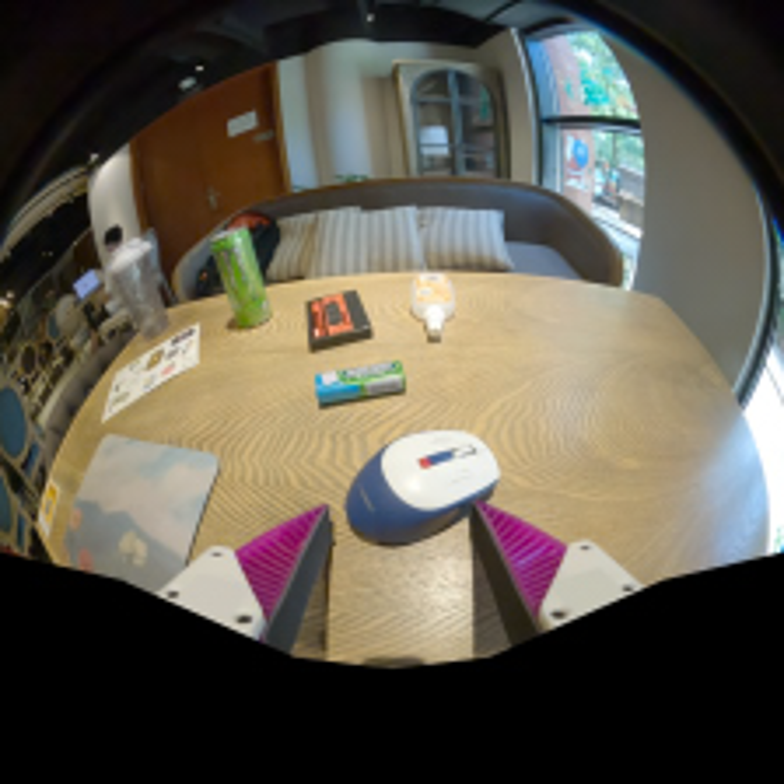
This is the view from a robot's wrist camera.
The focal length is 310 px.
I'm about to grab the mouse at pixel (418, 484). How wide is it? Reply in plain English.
The mouse at pixel (418, 484) is roughly 6.3 cm across.
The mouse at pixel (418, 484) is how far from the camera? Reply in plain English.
The distance between the lens and the mouse at pixel (418, 484) is 17.7 cm.
